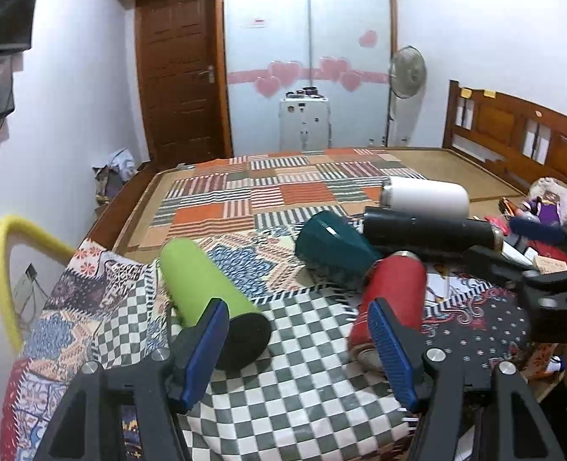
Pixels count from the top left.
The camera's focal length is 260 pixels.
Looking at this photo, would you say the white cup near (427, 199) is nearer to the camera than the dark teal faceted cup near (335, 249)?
no
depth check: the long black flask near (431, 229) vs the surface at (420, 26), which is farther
the surface at (420, 26)
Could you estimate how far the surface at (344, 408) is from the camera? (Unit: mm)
172 mm
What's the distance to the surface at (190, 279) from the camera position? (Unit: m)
0.239 m
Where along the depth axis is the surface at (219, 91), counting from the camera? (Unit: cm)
185.2 cm
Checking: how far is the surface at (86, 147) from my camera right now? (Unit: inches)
54.3 in
